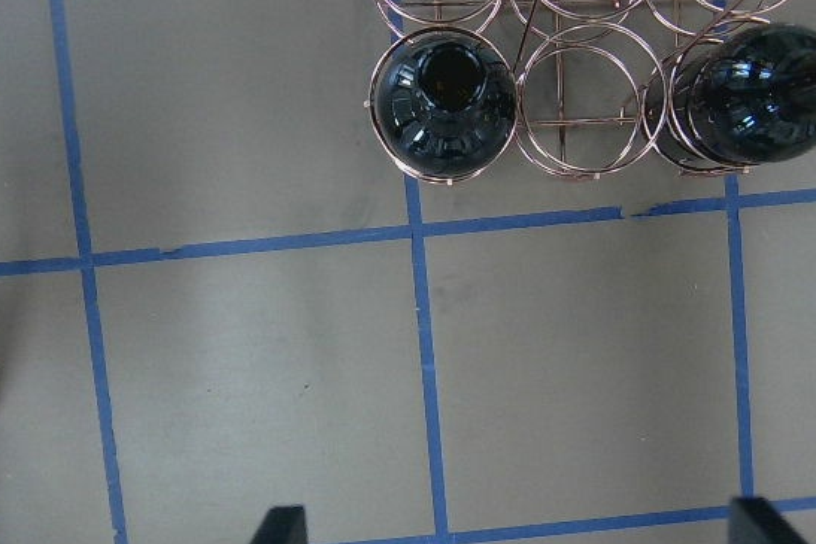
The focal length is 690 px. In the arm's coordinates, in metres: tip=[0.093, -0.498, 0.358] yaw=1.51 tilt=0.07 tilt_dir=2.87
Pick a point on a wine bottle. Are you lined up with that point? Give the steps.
Wine bottle: pixel (767, 91)
Spot straight below the gripper: (472, 329)
Gap right in the image ≈ 0.141 m
Gap up in the image ≈ 0.137 m
Image right, in the arm's axes = (cos(yaw), sin(yaw)) = (cos(1.51), sin(1.51)) = (0.061, 0.998)
Image up, in the arm's axes = (-sin(yaw), cos(yaw)) = (-0.998, 0.061)
Move = gap right · image right + gap up · image up = 0.141 · (0.061, 0.998) + 0.137 · (-0.998, 0.061) = (-0.128, 0.149) m
Goal = tip + move = (0.093, -0.498) + (-0.128, 0.149) = (-0.035, -0.349) m
Length of the move = √((-0.128)² + 0.149²) = 0.196 m
Lined up (within 0.02 m)? 0.196 ≥ 0.02, so no
